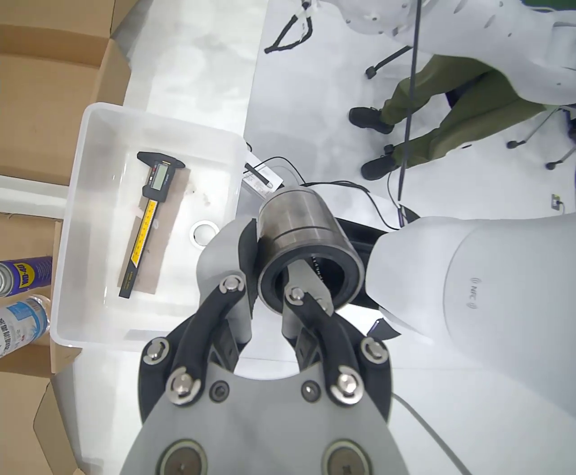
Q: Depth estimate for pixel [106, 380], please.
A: 33.7 cm
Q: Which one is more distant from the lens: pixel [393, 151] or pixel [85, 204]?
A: pixel [393, 151]
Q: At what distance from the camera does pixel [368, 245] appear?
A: 85.0 cm
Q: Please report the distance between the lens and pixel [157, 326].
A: 35.2 cm
